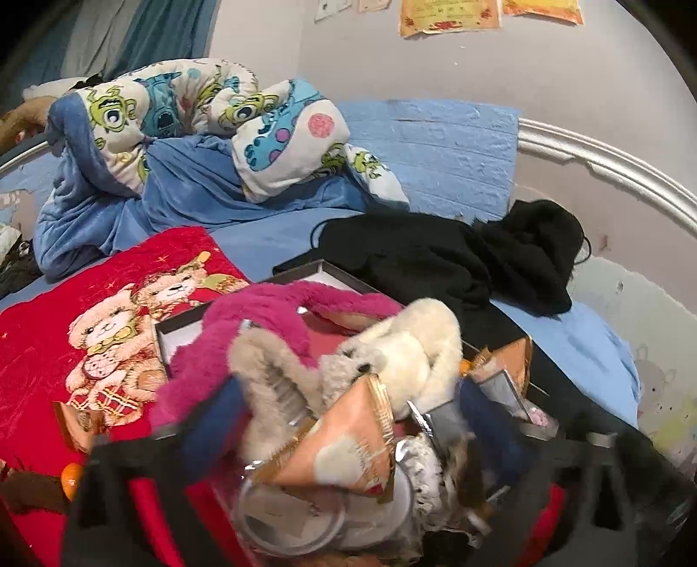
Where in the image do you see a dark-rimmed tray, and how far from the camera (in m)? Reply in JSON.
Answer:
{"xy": [181, 325], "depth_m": 0.225}

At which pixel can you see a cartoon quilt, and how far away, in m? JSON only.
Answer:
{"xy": [196, 114], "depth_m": 0.690}

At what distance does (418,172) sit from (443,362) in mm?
729

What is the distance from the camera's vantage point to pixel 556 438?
0.056 metres

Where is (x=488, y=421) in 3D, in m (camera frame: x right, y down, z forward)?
(0.049, 0.043, 0.078)

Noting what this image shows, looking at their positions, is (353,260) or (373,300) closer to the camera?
(373,300)

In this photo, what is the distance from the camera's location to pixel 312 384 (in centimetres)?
14.2

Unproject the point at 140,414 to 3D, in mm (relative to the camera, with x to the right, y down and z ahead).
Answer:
(-179, 100, 160)

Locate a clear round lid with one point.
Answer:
(288, 519)

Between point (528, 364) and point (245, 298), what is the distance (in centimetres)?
21.4

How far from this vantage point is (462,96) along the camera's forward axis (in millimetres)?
537

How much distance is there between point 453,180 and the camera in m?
0.666

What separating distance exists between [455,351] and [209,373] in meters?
0.155

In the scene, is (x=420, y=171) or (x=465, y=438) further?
(x=420, y=171)

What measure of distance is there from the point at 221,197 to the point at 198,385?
2.280 ft

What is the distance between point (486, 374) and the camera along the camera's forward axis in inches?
6.10

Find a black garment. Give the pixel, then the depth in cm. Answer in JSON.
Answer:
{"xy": [436, 262], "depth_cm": 28.5}

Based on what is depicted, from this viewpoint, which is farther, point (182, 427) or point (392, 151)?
point (392, 151)

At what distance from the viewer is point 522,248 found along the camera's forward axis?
328 millimetres

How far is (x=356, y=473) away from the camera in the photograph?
0.280ft

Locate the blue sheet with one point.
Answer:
[580, 345]

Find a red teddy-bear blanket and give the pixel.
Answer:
[87, 332]

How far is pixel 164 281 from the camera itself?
343mm
